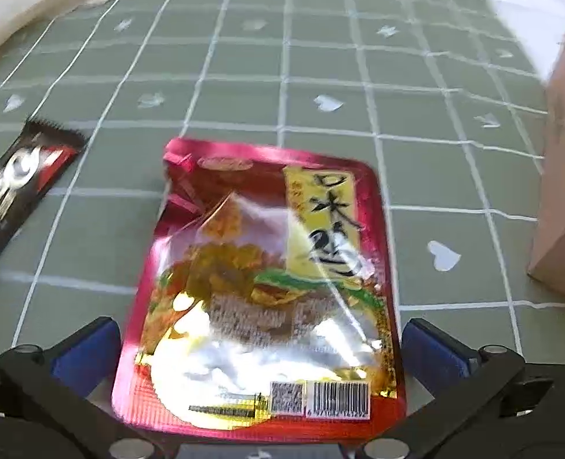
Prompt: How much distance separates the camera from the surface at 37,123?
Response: 0.21 metres

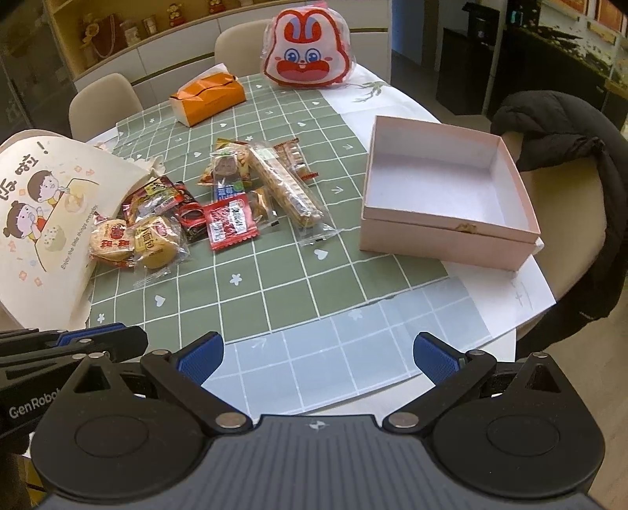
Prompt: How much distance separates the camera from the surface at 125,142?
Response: 0.58 metres

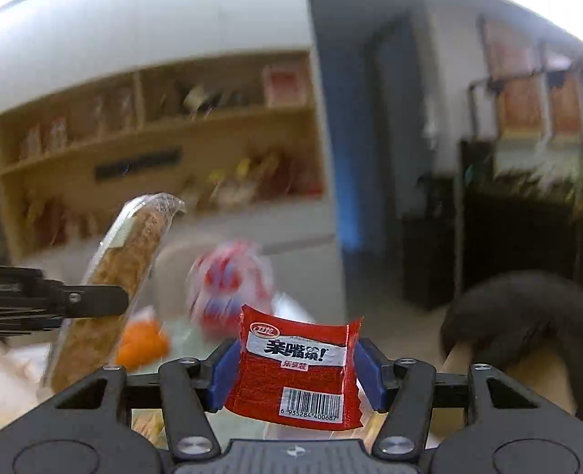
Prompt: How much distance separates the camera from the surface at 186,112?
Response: 1.59 metres

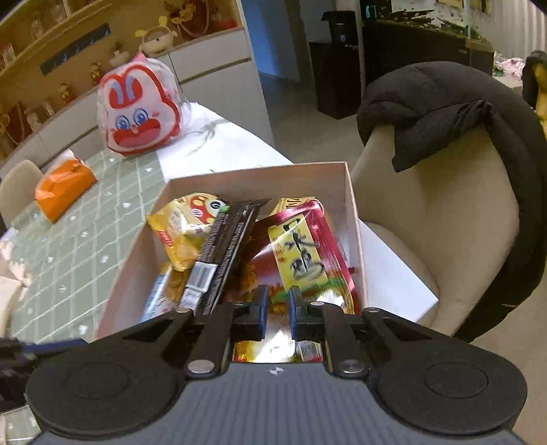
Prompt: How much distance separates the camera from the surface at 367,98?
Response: 0.49 metres

